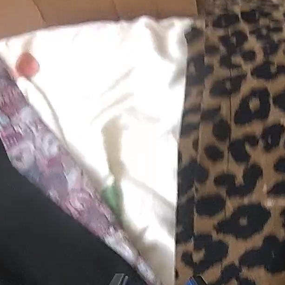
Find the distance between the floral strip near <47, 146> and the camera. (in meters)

Measured from the camera, the floral strip near <47, 146> is 0.294 meters away.

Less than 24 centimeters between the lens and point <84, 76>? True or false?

false

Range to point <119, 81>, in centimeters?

Point <119, 81> appears at a camera distance of 34.6 centimeters.

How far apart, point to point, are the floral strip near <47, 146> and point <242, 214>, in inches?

The distance separating the floral strip near <47, 146> and point <242, 214> is roughly 7.1 inches.

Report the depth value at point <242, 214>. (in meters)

In camera coordinates, point <242, 214> has a depth of 0.183 meters.

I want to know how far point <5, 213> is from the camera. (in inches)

The camera sees point <5, 213> at a depth of 10.4 inches.

